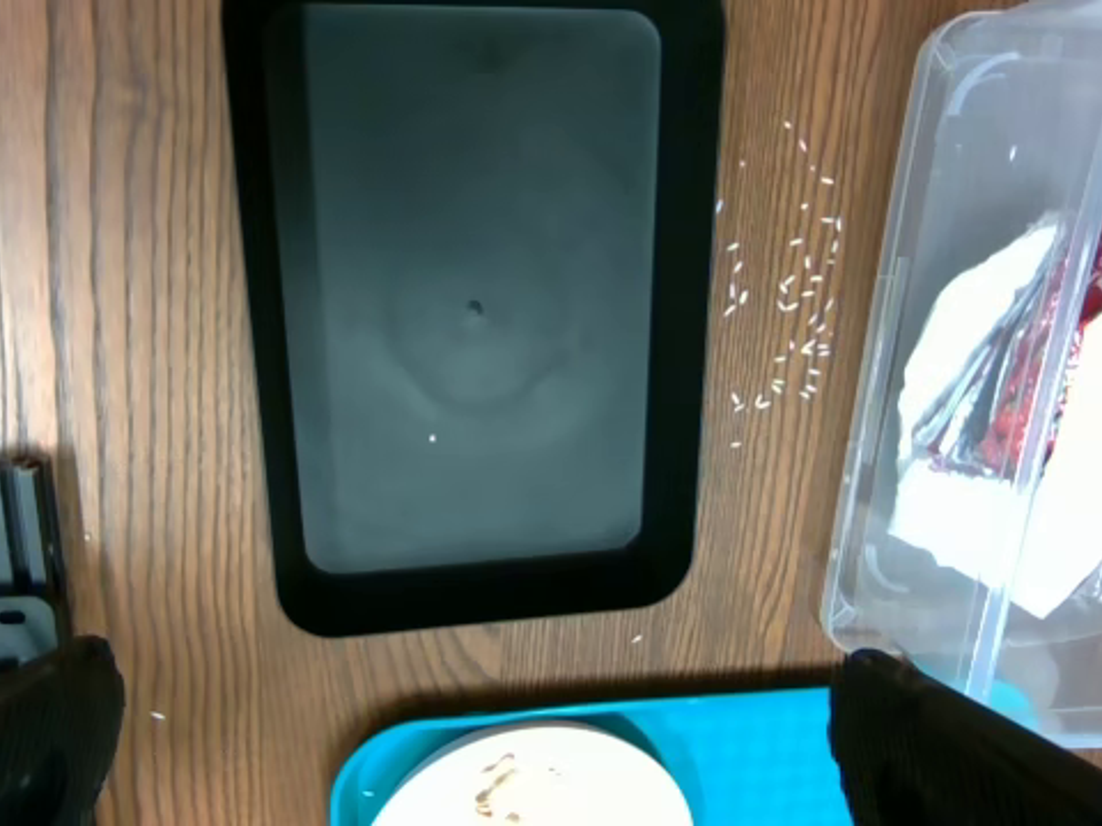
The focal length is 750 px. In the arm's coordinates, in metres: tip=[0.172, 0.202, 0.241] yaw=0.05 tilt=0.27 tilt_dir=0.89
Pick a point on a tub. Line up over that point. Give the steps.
Tub: pixel (891, 460)
Going straight down, the gripper lands at: (378, 350)
Gap right in the image: about 0.254 m
Gap up in the image: about -0.059 m
Image right, in the arm's axes = (cos(yaw), sin(yaw)) = (cos(0.05), sin(0.05)) = (0.999, 0.050)
Image up, in the arm's axes = (-sin(yaw), cos(yaw)) = (-0.050, 0.999)
Move = gap right * image right + gap up * image up = 0.254 * (0.999, 0.050) + (-0.059) * (-0.050, 0.999) = (0.257, -0.046) m
Goal = tip + move = (0.172, 0.202) + (0.257, -0.046) = (0.429, 0.156) m
Distance to move = sqrt(0.257^2 + (-0.046)^2) = 0.261 m
Lined up already (within 0.02 m)? 0.261 >= 0.02, so no
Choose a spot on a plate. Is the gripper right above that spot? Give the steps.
Plate: pixel (524, 788)
Going straight down, the gripper lands at: (378, 350)
Gap right in the image: about 0.069 m
Gap up in the image: about -0.235 m
Image right, in the arm's axes = (cos(yaw), sin(yaw)) = (cos(0.05), sin(0.05)) = (0.999, 0.050)
Image up, in the arm's axes = (-sin(yaw), cos(yaw)) = (-0.050, 0.999)
Move = gap right * image right + gap up * image up = 0.069 * (0.999, 0.050) + (-0.235) * (-0.050, 0.999) = (0.081, -0.231) m
Goal = tip + move = (0.172, 0.202) + (0.081, -0.231) = (0.253, -0.029) m
Distance to move = sqrt(0.081^2 + (-0.231)^2) = 0.245 m
Lined up (within 0.02 m)? 0.245 >= 0.02, so no
